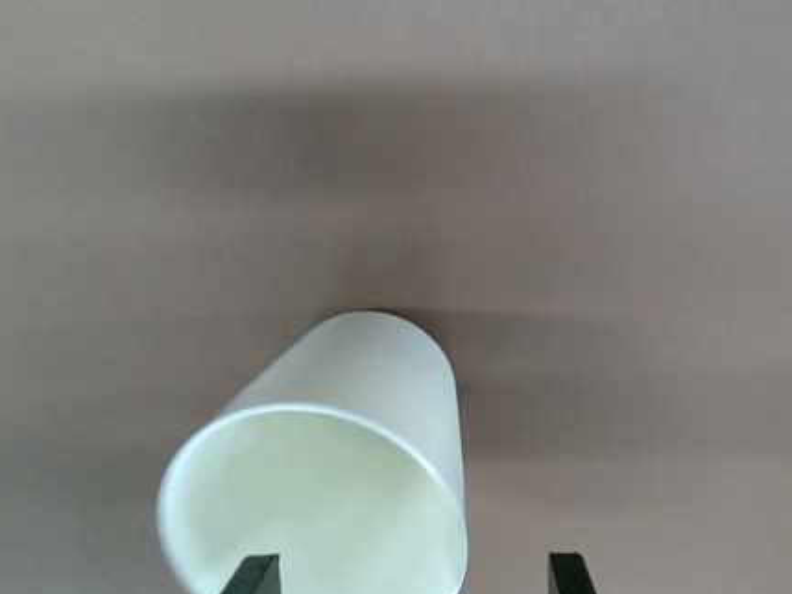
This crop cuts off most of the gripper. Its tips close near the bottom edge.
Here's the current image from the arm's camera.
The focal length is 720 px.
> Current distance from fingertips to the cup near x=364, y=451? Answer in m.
0.08
